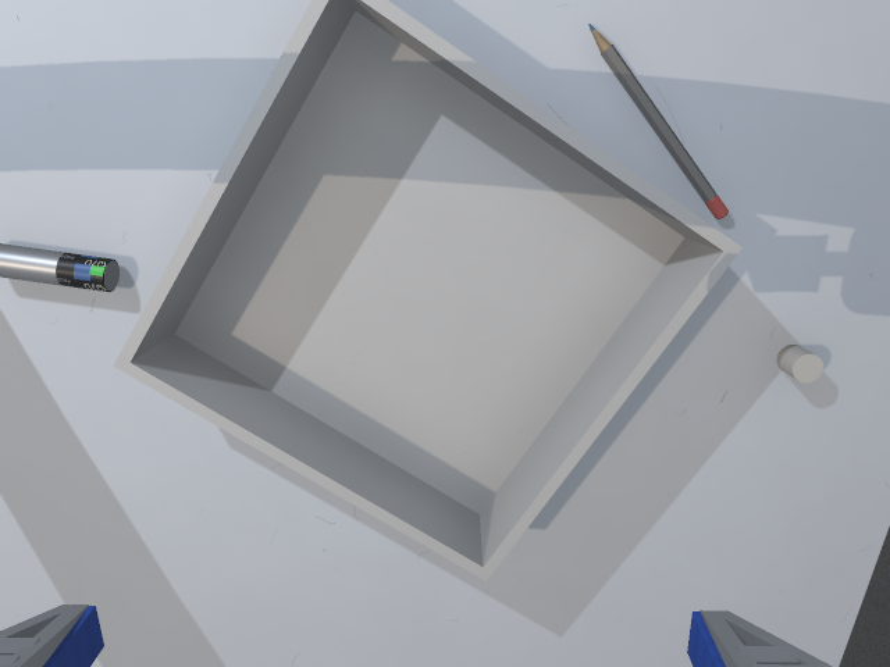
alignment move for the pencil seen at [659, 125] (centimeters)? A rough figure will do. Number only. Positive means left and down. -11, -6
What's the remaining forward stroke to the bin seen at [419, 284] (centimeters)? A rough figure will do. Number only. 29
In a straight line, how far is the cap seen at [800, 363] from the fingertips (centimeters)? A rough figure will do. Number only. 34
